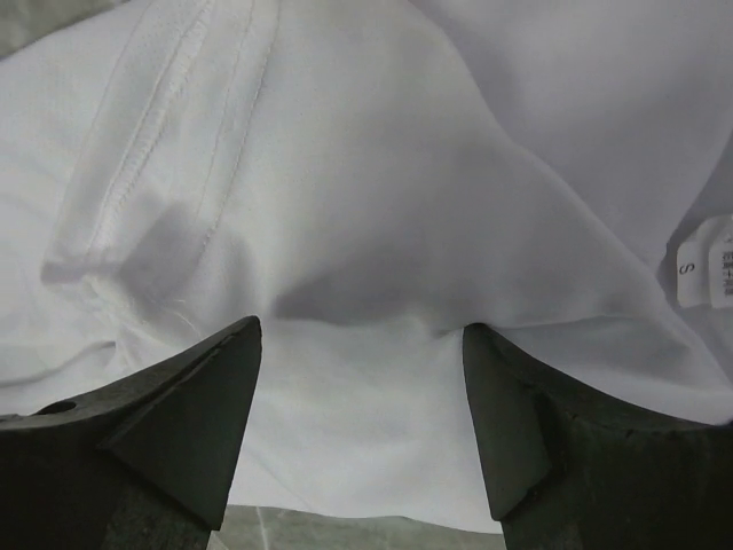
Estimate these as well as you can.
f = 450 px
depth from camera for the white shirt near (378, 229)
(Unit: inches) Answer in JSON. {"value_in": 5.3}
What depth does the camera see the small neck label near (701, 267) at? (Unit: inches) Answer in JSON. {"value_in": 4.8}
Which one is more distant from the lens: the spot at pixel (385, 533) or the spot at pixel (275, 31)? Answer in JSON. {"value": "spot at pixel (385, 533)"}
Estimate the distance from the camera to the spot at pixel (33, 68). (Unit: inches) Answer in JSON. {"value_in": 5.6}
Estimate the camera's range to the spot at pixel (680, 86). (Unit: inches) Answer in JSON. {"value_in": 4.2}
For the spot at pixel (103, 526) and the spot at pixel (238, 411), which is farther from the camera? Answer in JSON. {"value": "spot at pixel (238, 411)"}
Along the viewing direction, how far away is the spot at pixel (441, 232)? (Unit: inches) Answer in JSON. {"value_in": 5.2}
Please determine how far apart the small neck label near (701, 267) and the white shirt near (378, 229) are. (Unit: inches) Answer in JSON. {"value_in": 3.5}
